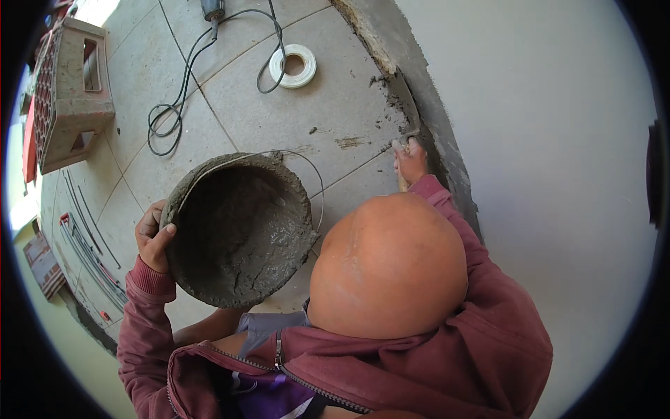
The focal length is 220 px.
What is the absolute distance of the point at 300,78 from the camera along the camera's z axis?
434mm

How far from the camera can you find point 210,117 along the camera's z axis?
1.475 feet

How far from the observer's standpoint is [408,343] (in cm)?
13.3

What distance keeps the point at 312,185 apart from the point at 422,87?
1.124 feet

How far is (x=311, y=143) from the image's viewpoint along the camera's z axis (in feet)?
1.651

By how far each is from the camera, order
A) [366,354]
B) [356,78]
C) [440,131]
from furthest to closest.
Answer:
[356,78], [440,131], [366,354]

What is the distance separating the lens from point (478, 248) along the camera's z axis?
29.8 cm

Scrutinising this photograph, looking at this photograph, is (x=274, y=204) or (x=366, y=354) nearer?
(x=366, y=354)

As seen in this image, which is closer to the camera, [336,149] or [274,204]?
[274,204]

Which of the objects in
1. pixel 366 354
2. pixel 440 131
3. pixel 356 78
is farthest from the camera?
pixel 356 78

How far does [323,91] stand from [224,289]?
0.480 m

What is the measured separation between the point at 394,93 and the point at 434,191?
27.0 cm

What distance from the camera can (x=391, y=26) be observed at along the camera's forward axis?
0.312 m

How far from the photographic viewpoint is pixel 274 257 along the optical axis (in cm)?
40.6

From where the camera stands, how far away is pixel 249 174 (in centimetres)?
40.6

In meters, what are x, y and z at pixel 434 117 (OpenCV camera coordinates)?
(0.206, -0.122, 0.401)

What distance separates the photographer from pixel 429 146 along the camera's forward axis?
0.507 metres

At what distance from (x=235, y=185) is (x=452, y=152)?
459mm

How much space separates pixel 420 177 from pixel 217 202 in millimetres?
411

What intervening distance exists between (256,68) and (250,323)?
557 millimetres

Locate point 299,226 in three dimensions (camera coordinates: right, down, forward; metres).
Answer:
(-0.069, 0.098, 0.403)

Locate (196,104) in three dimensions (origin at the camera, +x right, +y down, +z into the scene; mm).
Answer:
(-347, -180, 433)

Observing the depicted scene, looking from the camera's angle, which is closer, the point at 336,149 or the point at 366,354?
the point at 366,354
